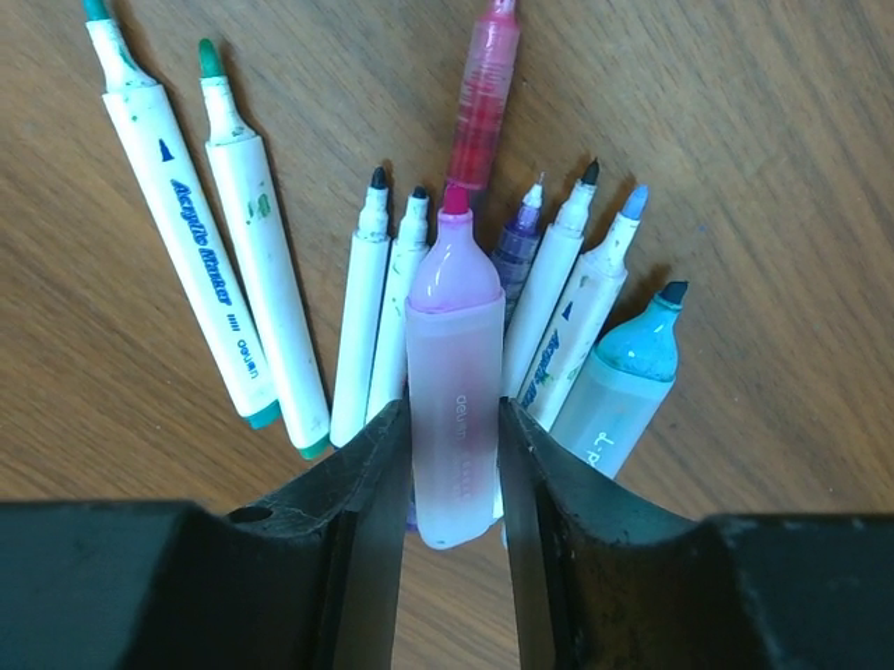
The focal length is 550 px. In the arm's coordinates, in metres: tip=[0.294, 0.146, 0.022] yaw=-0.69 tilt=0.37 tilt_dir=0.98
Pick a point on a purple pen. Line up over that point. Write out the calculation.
Purple pen: pixel (520, 240)
Spot straight below the gripper: (452, 409)
Gap right in the picture ~ 0.015 m
Gap up in the picture ~ 0.046 m
Picture right, in the arm's axes = (cos(yaw), sin(yaw)) = (cos(-0.69), sin(-0.69)) = (0.771, -0.637)
Picture up, in the arm's axes = (-sin(yaw), cos(yaw)) = (0.637, 0.771)
Move = gap right * picture right + gap up * picture up = 0.015 * (0.771, -0.637) + 0.046 * (0.637, 0.771) = (0.041, 0.026) m
New position = tip + move = (0.294, 0.146) + (0.041, 0.026) = (0.335, 0.172) m
Length of the move = sqrt(0.041**2 + 0.026**2) = 0.049 m
Already lined up (within 0.02 m)? 0.049 >= 0.02, so no
